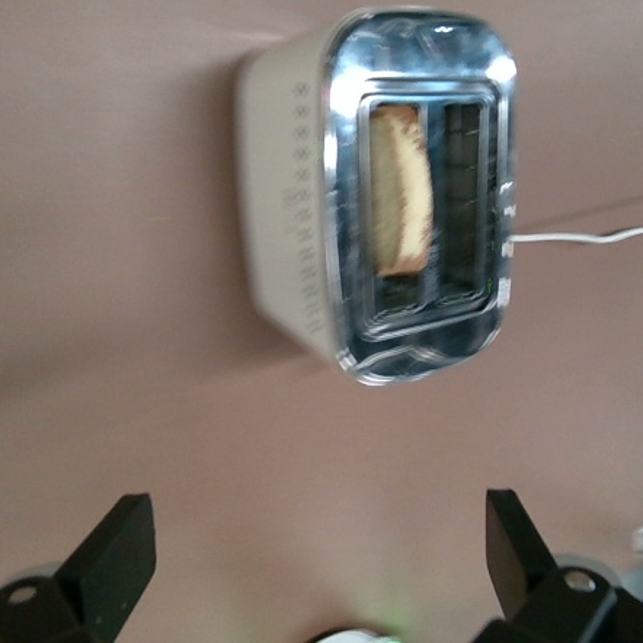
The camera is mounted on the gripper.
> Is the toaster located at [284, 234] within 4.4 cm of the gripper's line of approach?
no
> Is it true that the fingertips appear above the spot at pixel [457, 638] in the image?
Yes.
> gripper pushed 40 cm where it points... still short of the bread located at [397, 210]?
no
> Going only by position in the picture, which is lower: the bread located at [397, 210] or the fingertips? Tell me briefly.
The fingertips are lower in the picture.
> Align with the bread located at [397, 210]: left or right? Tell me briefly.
Confirmed: right.
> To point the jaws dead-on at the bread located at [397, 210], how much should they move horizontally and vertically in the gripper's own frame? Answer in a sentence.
Move 3.8 cm to the right and 9.1 cm up.
